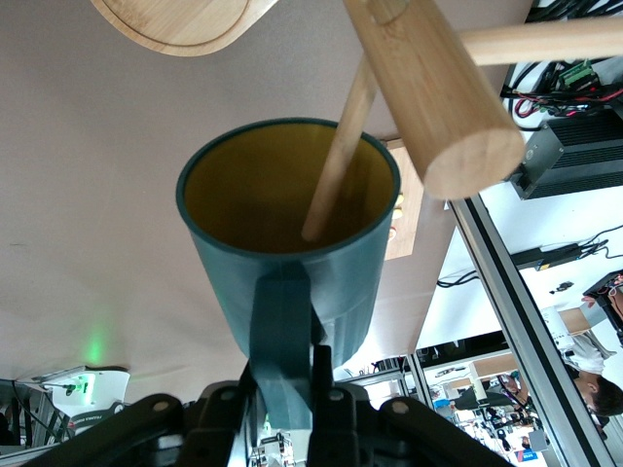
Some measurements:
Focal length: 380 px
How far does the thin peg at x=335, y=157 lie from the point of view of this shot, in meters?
Looking through the camera, the thin peg at x=335, y=157 is about 0.143 m away.
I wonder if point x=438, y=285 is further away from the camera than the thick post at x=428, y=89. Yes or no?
Yes
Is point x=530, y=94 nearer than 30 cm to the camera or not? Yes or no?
No
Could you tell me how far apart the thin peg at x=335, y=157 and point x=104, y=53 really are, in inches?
The estimated distance from point x=104, y=53 to the thin peg at x=335, y=157 is 12.0 in.
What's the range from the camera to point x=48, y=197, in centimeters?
Point x=48, y=197 is at a depth of 46.9 cm.
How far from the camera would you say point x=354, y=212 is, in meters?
Measured from the camera, point x=354, y=212 is 0.167 m away.
